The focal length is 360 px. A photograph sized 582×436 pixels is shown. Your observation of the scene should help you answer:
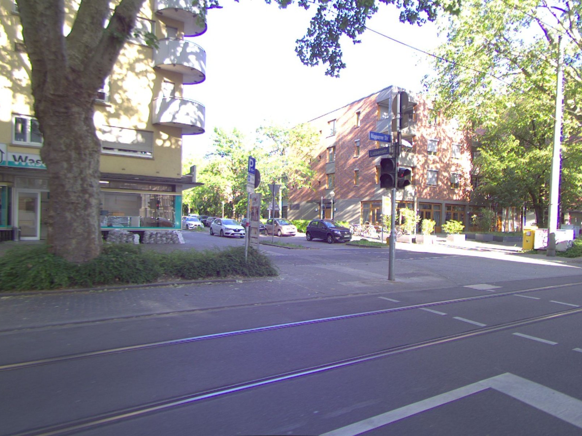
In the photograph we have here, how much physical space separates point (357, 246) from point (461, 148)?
26574 millimetres

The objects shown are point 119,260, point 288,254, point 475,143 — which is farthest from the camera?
point 475,143

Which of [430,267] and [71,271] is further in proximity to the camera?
[430,267]

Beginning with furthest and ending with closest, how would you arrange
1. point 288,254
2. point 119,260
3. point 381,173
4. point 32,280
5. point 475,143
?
point 475,143
point 288,254
point 381,173
point 119,260
point 32,280

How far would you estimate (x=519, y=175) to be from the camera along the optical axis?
36039 millimetres

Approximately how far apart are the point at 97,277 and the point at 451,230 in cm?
2397

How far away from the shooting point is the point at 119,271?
7.23 meters

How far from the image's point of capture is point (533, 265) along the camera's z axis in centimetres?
1286

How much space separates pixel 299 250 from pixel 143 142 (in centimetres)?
952

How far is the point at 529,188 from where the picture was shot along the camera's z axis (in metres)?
35.9

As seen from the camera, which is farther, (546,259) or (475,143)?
(475,143)

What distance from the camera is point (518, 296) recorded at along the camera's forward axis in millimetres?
7414

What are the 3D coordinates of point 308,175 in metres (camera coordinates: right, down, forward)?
(2.06, -4.84, 42.67)

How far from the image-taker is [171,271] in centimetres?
823

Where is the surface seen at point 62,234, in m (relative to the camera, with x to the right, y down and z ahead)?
(-4.47, 0.31, 6.88)

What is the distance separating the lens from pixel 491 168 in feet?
127

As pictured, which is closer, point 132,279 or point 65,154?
point 65,154

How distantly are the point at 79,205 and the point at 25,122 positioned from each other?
473 inches

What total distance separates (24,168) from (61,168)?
1031cm

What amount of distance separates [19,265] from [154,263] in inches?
103

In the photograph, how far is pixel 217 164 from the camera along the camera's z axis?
55.6 m

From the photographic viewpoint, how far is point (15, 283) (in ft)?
20.7

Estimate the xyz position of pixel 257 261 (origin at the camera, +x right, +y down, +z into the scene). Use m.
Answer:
(-0.88, 1.09, 9.30)
